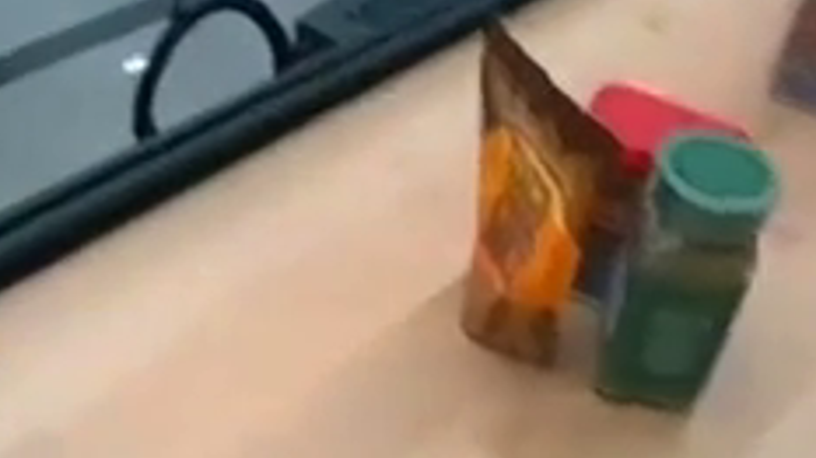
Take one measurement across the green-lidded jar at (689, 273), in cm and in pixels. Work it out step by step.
True size: about 4.3 cm
Edges: (628, 252), (743, 292)
Apparent size = sqrt((743 - 628)^2 + (292 - 252)^2) = 122 px
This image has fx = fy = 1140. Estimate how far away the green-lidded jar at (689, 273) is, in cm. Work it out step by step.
Depth = focal length * true size / apparent size = 1140 * 4.3 / 122 = 40.2 cm
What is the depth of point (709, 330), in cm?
41.3
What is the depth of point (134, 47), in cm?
198.8
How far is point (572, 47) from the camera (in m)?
0.611
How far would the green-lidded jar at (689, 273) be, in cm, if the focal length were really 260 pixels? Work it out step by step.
Depth = focal length * true size / apparent size = 260 * 4.3 / 122 = 9.2 cm
